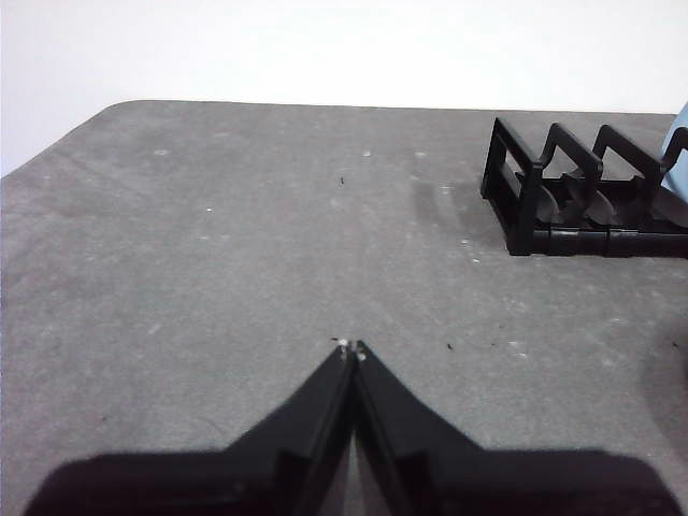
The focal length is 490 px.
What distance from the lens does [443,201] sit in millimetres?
487

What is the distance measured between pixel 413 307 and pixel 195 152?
367 millimetres

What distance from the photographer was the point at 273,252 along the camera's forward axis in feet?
1.301

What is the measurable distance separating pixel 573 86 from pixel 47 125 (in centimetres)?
81.7

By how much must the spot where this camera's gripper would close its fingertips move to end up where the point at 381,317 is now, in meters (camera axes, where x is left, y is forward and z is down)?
(-0.020, 0.197, 0.013)

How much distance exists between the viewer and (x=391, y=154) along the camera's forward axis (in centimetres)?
59.3

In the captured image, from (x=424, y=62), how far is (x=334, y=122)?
172 millimetres

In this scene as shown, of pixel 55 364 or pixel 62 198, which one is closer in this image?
pixel 55 364

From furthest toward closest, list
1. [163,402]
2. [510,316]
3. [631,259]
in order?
[631,259] > [510,316] > [163,402]

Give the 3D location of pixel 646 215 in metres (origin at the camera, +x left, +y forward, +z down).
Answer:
(-0.258, 0.430, -0.038)

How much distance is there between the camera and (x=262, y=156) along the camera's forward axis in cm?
57.3

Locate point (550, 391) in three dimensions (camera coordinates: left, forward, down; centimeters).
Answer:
(-11.2, 27.5, 7.5)

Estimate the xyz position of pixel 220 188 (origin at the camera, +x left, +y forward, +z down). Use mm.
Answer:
(133, 497, -71)

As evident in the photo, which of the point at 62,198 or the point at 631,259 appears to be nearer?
the point at 631,259

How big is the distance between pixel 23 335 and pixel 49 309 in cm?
2.7

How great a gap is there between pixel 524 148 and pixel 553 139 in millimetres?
67

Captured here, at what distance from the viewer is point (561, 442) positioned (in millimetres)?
249

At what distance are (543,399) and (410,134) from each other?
0.457 metres

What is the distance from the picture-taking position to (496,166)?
1.569ft

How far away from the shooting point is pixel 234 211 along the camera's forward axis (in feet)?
1.495

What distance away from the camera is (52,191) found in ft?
1.568

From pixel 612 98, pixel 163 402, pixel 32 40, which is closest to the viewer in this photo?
pixel 163 402

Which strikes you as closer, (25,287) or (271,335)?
(271,335)

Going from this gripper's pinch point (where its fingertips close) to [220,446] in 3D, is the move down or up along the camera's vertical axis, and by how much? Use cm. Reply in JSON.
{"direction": "down", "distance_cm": 6.6}

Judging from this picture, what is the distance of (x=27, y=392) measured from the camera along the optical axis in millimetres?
267

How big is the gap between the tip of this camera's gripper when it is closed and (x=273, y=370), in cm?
16.4

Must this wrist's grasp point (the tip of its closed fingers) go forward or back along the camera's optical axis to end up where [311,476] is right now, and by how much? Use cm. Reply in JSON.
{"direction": "back", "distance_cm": 5.8}
